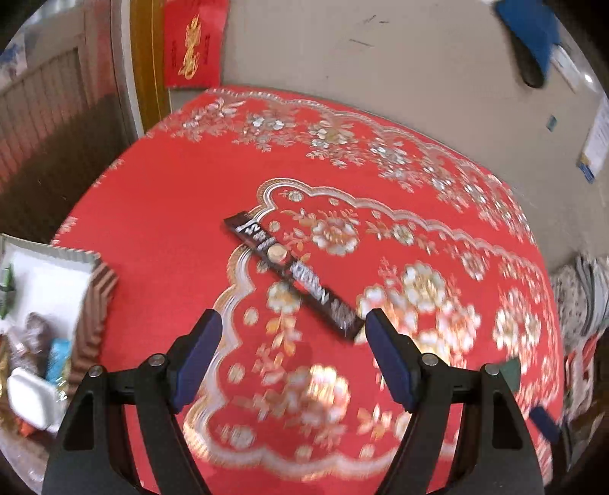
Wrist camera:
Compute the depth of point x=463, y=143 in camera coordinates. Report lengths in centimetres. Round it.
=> 43
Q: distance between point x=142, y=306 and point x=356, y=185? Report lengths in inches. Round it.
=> 11
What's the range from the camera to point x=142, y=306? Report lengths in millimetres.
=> 158
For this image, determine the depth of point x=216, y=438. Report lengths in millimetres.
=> 117
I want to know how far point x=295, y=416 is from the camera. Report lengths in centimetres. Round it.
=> 14
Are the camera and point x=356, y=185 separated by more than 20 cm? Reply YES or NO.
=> YES
